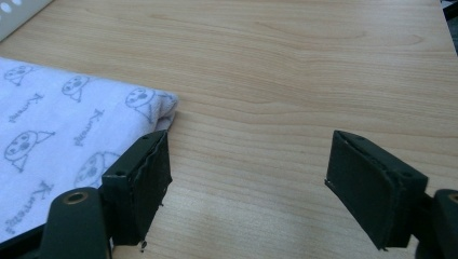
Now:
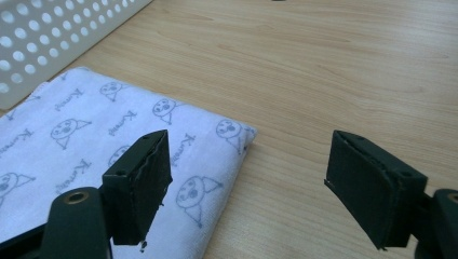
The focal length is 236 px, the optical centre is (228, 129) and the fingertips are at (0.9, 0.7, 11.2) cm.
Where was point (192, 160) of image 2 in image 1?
[97, 136]
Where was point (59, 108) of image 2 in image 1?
out of view
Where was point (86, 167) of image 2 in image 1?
out of view
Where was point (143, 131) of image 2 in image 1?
[49, 113]
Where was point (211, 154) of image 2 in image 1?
[116, 127]
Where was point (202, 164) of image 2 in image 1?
[106, 138]
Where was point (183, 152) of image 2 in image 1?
[90, 130]
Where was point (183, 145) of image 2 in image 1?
[91, 121]
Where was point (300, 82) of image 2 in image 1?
[236, 42]
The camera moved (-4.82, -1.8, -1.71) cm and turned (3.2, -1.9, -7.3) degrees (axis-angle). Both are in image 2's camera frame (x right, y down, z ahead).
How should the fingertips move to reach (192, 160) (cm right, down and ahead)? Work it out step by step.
Same point in image 1: (97, 136)
Lens distortion: small
Corrected for the turn = (97, 136) rotated by (-3.2, 1.9, 7.3) degrees = (106, 133)
Disparity in x = 106 − 192 = -86 px
Pixels from centre = 106 − 228 = -122 px
Depth = (focal length × move right − pixels from centre × move ahead) ÷ disparity = (236 × (-4.82) − (-122) × (-1.71)) ÷ (-86) = (-1137.52 − 208.62) ÷ (-86) = -1346.14 ÷ (-86) = 15.7 cm
Right of the camera = (x − centre x) × depth ÷ focal length = (192 − 228) × 15.7 ÷ 236 = -2.4 cm
Down from the camera = (y − centre y) × depth ÷ focal length = (160 − 129) × 15.7 ÷ 236 = 2.1 cm
Offset = (right, down, depth) − fingertips = (-2.4, 2.1, 15.7) − (0.9, 0.7, 11.2) = (-3.3, 1.4, 4.5) cm
Between the fingers? no
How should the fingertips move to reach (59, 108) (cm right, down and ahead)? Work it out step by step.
Same point in image 1: out of view, so can't triangulate
Depth ≈ 19.3 cm
Right of the camera ≈ -14.0 cm
Down from the camera ≈ -1.7 cm
Offset = (right, down, depth) − fingertips = (-14.0, -1.7, 19.3) − (0.9, 0.7, 11.2) = (-14.9, -2.4, 8.1) cm
Between the fingers? no
